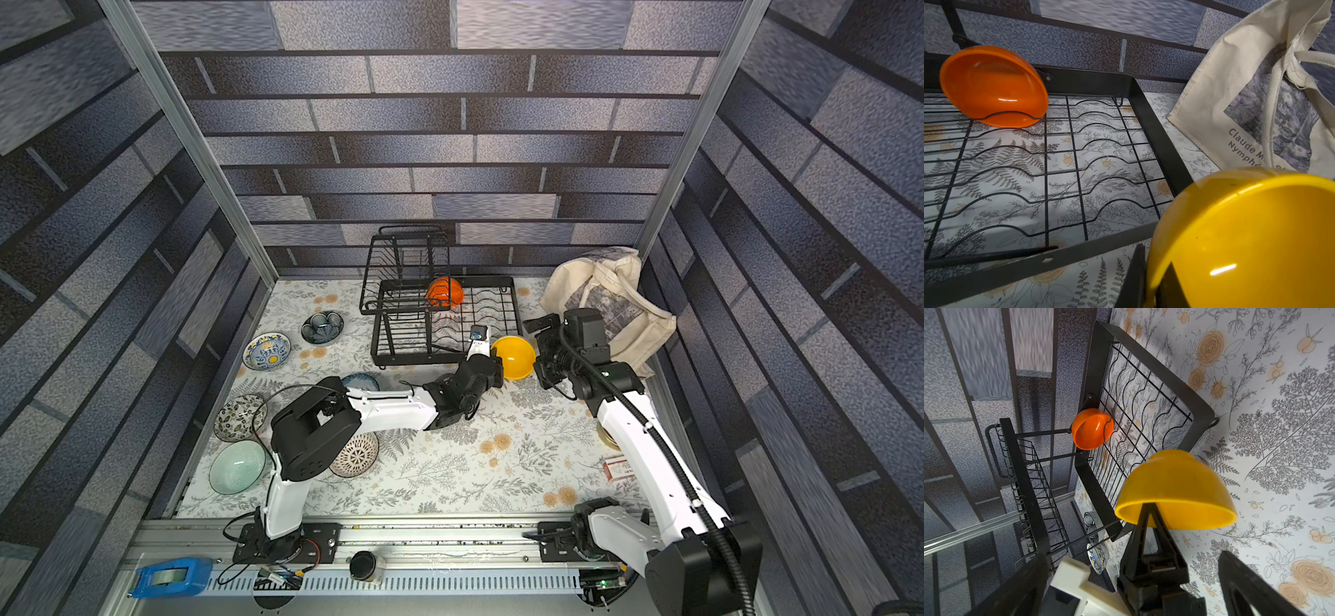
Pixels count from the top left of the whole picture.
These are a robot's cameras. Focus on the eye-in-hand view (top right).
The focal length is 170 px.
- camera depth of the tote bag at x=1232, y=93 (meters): 0.279
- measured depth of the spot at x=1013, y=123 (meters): 0.285
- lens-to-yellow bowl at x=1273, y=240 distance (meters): 0.101
